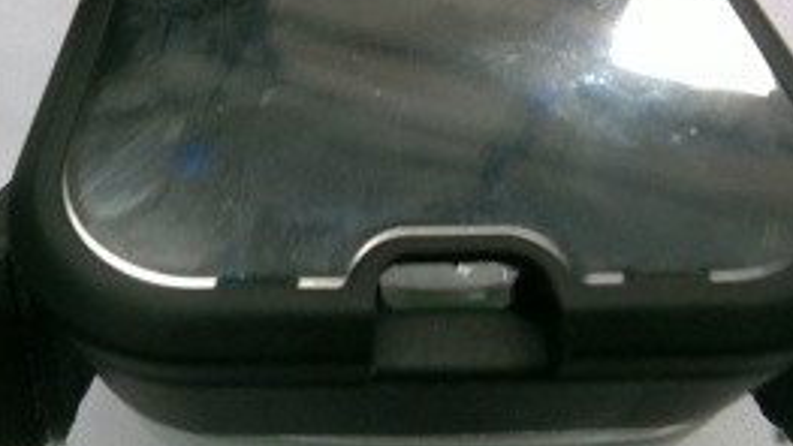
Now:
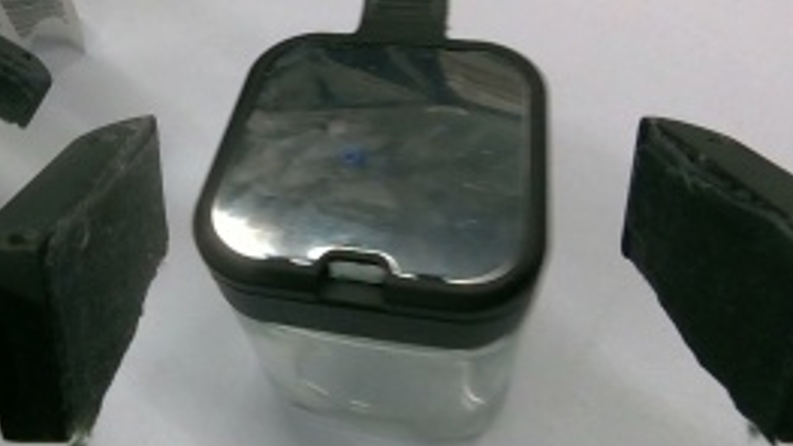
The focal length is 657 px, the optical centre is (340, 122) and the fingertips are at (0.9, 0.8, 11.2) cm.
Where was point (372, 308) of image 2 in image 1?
[517, 375]
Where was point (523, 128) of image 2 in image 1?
out of view
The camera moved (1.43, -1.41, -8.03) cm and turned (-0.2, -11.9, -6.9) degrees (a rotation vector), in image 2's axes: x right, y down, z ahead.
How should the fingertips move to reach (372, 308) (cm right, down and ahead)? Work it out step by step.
In image 1: (517, 375)
Lens distortion: small
With the camera's turn undone = (517, 375) rotated by (0.2, 11.9, 6.9) degrees = (638, 421)
Disparity in x = 638 − 372 = 266 px
Pixels from centre = 638 − 340 = 298 px
Depth = (focal length × move right − pixels from centre × move ahead) ÷ disparity = (657 × 1.43 − 298 × (-8.03)) ÷ 266 = (939.51 − (-2392.94)) ÷ 266 = 3332.45 ÷ 266 = 12.5 cm
Right of the camera = (x − centre x) × depth ÷ focal length = (372 − 340) × 12.5 ÷ 657 = 0.6 cm
Down from the camera = (y − centre y) × depth ÷ focal length = (308 − 122) × 12.5 ÷ 657 = 3.5 cm
From the fingertips = (right, down, depth) − fingertips = (0.6, 3.5, 12.5) − (0.9, 0.8, 11.2) = (-0.3, 2.7, 1.3) cm
Between the fingers? no
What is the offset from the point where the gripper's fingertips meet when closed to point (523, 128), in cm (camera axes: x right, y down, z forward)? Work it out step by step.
In image 1: out of view, so can't triangulate
Depth ≈ 14.1 cm
Right of the camera = (x − centre x) × depth ÷ focal length = (523 − 340) × 14.1 ÷ 657 = 3.9 cm
Down from the camera = (y − centre y) × depth ÷ focal length = (128 − 122) × 14.1 ÷ 657 = 0.1 cm
From the fingertips = (right, down, depth) − fingertips = (3.9, 0.1, 14.1) − (0.9, 0.8, 11.2) = (3.0, -0.7, 2.9) cm
Between the fingers? no
